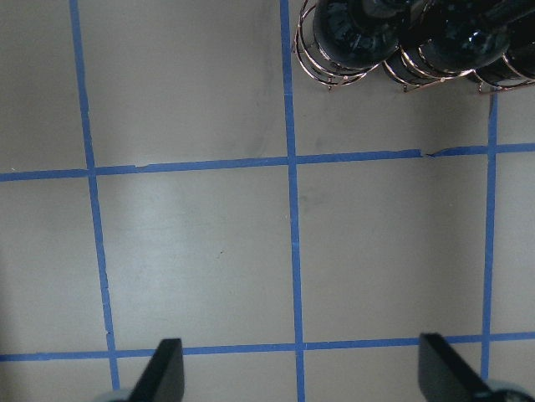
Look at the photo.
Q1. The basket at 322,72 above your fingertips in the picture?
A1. Yes.

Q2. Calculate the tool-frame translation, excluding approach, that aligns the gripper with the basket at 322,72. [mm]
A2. Aligning the claw with the basket at 322,72 in the gripper's own frame takes 48 millimetres right and 180 millimetres up.

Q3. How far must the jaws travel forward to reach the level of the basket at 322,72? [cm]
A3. The approach-axis offset between the TCP and the basket at 322,72 is 30.4 centimetres.

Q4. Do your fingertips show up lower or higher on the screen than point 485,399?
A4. The fingertips are higher in the 2D image.

